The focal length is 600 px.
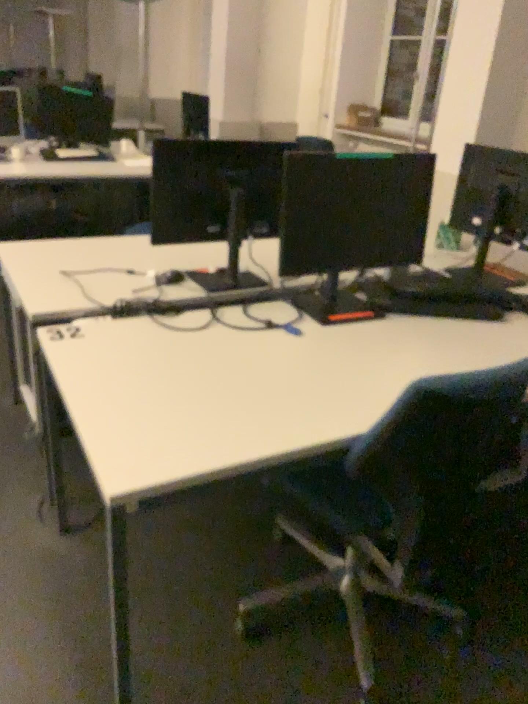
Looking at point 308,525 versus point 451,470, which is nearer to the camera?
point 451,470

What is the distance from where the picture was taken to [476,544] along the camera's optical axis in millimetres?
2039

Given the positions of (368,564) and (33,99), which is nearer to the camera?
(368,564)

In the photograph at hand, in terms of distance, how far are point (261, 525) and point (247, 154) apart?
4.27 feet

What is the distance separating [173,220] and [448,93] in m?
2.22

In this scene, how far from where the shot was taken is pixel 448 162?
3551mm

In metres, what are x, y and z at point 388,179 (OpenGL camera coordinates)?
(0.39, 0.52, -1.86)

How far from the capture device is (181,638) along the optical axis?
1.65m

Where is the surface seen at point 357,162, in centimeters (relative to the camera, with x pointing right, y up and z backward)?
(29, 55, -180)

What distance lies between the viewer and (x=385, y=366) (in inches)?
64.7

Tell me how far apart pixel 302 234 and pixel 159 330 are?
52cm

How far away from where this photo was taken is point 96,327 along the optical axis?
1.74 meters

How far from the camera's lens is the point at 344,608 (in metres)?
1.76

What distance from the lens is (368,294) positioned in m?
2.13

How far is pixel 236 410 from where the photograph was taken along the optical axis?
1382 millimetres

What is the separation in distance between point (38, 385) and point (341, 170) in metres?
1.17

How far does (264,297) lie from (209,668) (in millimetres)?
1149

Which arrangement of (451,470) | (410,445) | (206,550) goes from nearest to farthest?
(410,445) → (451,470) → (206,550)

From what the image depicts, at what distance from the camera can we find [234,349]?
66.1 inches

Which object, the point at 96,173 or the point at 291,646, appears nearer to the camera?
the point at 291,646

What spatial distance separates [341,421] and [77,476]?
1.00 metres

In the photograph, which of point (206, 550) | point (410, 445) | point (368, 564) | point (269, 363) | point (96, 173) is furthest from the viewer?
point (96, 173)

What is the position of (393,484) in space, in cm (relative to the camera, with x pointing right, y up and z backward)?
(29, -32, -134)
